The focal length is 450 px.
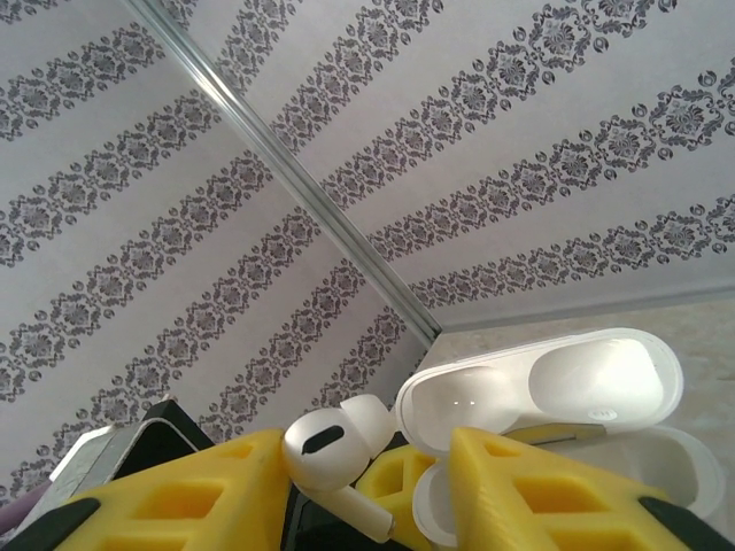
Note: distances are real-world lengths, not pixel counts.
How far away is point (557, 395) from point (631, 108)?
1.559ft

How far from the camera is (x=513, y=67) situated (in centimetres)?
50.1

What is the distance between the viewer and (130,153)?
0.71 metres

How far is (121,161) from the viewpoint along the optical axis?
706mm

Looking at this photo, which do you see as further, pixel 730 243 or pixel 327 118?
pixel 327 118

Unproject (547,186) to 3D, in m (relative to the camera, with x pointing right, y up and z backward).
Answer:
(0.232, 0.121, -0.582)

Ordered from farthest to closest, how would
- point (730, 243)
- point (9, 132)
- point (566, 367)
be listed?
point (9, 132)
point (730, 243)
point (566, 367)

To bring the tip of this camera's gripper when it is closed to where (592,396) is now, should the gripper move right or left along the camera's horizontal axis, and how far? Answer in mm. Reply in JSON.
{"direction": "right", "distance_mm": 48}

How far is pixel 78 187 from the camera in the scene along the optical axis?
26.28 inches

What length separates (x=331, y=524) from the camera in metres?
0.13

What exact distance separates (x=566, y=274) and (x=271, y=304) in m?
0.48

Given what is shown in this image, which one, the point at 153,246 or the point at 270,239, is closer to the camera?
the point at 153,246

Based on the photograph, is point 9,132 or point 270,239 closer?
point 9,132

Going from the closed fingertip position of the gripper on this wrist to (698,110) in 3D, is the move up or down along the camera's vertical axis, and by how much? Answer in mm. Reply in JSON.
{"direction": "up", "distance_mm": 198}

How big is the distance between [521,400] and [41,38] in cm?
87.1

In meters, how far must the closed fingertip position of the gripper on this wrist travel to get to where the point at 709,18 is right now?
0.48

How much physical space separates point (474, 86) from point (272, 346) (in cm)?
51.8

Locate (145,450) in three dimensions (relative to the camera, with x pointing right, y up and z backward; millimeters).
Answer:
(-54, -42, -110)

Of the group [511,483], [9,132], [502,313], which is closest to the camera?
[511,483]

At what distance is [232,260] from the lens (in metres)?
0.78

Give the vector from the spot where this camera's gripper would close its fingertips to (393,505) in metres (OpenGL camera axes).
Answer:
(0.006, -0.022, -0.021)

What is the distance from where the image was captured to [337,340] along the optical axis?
85.7 centimetres

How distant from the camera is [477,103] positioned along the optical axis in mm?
560

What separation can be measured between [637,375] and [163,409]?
0.12 m

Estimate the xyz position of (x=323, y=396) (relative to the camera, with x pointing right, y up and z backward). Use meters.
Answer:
(-0.081, -0.212, -0.823)

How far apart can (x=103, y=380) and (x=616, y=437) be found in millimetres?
707

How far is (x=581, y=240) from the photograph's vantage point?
1.990 ft
